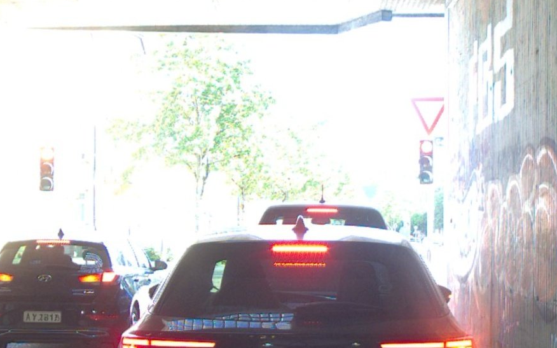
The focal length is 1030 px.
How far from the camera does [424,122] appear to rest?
19.6m

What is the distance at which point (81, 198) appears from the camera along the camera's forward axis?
194 feet

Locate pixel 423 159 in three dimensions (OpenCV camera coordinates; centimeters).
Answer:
(275, -26, 1942)

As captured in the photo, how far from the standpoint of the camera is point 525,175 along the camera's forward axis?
33.5ft

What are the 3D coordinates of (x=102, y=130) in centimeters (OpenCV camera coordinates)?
(-1042, -244, 6222)

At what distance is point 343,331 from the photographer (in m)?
4.38

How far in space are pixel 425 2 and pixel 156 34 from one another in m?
4.79

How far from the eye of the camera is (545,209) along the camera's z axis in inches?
368

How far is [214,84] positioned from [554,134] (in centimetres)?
4597

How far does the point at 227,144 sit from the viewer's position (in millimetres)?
62660

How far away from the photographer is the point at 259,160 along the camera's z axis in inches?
2383

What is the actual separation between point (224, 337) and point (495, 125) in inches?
325

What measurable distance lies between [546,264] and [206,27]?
386 inches

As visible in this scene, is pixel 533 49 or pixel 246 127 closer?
pixel 533 49

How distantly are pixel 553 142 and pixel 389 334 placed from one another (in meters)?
5.29

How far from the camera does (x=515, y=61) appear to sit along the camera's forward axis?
35.4ft

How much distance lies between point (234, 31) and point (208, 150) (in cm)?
4058

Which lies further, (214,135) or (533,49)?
(214,135)

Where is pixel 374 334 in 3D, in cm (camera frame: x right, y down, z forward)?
(41, 65, 432)

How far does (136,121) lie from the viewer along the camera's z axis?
2284 inches
